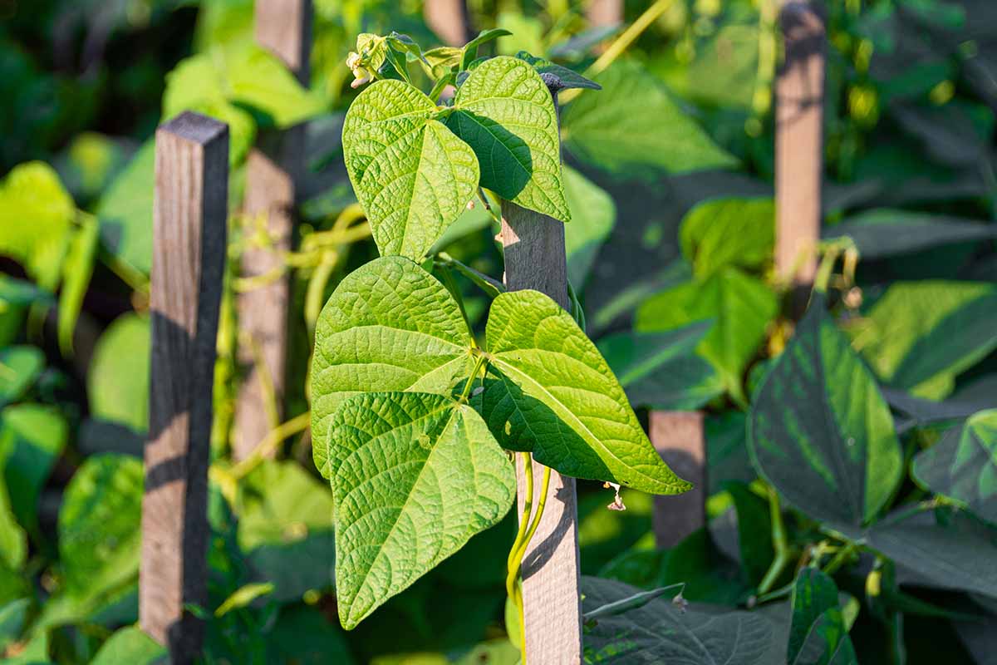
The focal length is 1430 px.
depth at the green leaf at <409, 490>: 0.756 m
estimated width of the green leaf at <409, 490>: 0.092 m
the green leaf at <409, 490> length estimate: 0.131 m
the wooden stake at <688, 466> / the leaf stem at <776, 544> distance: 0.088 m
